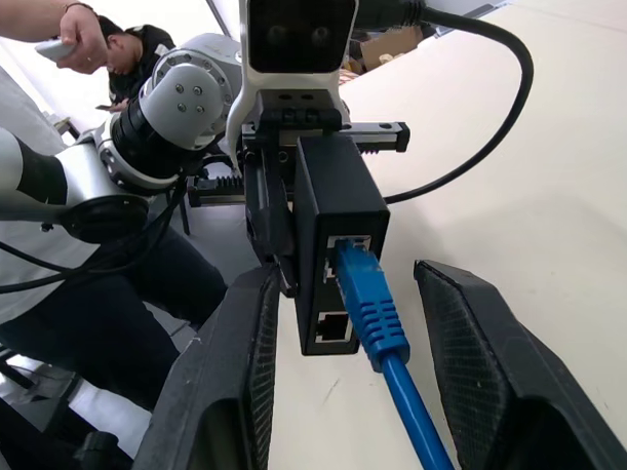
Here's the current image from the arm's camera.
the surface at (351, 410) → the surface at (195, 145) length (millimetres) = 198
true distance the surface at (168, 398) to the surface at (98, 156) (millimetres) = 286
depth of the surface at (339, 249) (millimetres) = 115
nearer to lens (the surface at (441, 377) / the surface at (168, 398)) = surface at (168, 398)
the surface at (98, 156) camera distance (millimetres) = 296
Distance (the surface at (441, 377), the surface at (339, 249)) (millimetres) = 45
